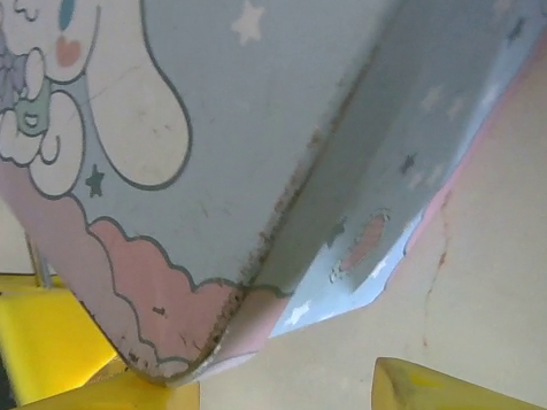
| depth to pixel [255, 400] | 0.15 meters |
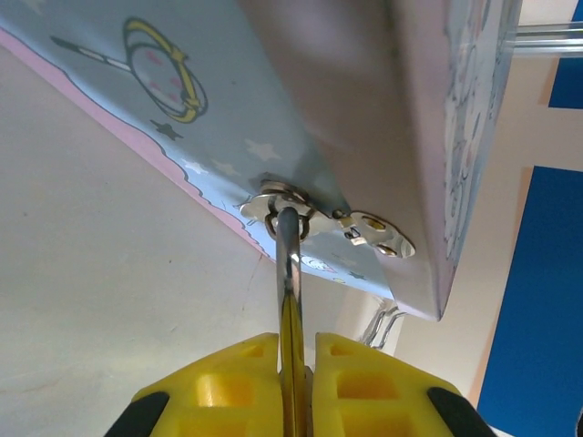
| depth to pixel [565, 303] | 0.53 meters |
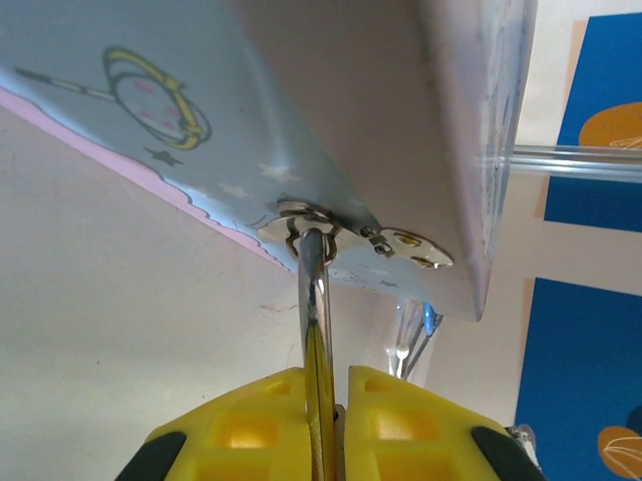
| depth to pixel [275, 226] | 0.09 meters |
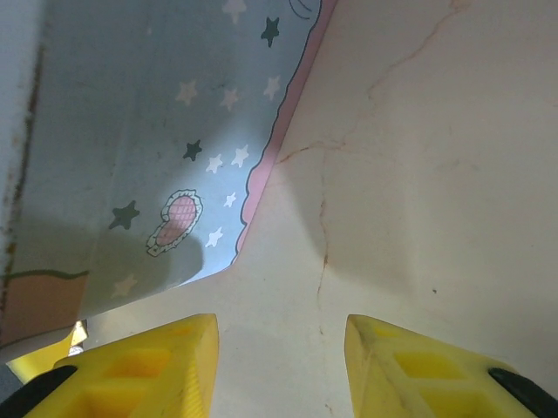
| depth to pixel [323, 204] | 0.10 meters |
